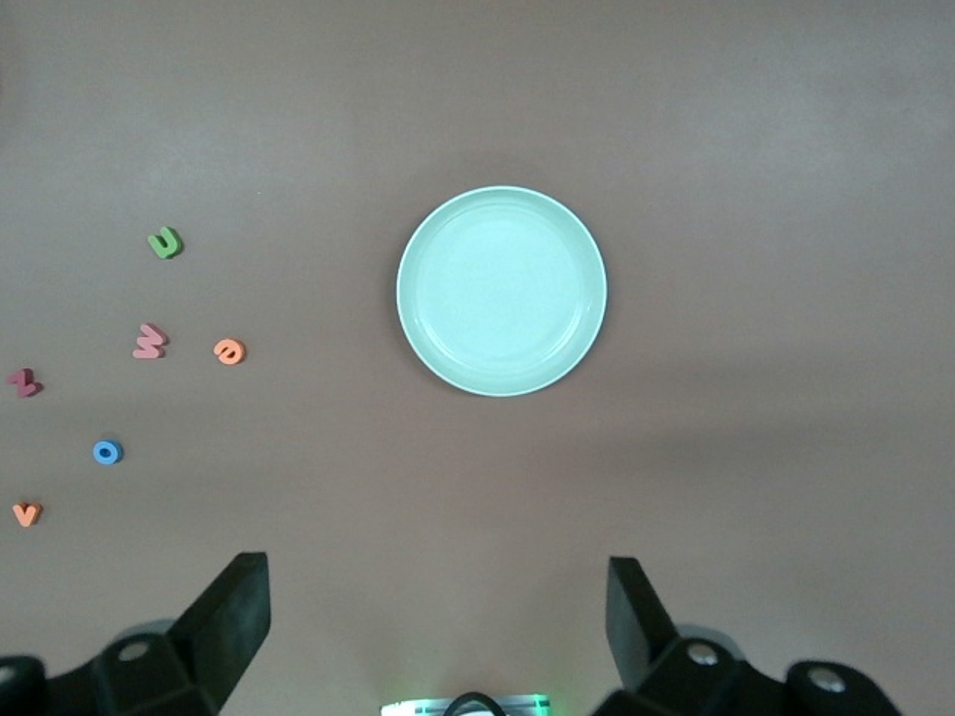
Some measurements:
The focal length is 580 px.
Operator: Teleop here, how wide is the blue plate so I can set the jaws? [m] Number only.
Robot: 0.198
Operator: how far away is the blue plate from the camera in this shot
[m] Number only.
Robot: 0.559
